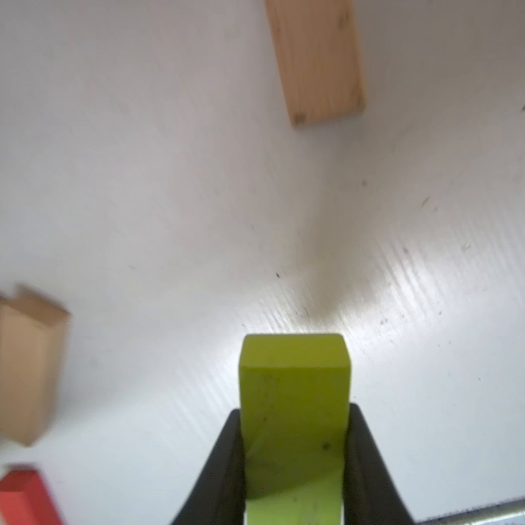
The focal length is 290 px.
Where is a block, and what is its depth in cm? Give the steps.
Location: (314, 31)
Endpoints: (278, 63), (357, 47)
Size in pixels = sqrt((357 - 278)^2 + (63 - 47)^2) = 81 px
True size ≈ 2.8 cm
Distance from the camera = focal length * true size / size in pixels = 290 * 2.8 / 81 = 10.0 cm
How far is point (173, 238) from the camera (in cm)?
14.4
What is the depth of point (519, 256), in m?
0.126
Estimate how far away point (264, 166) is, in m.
0.130
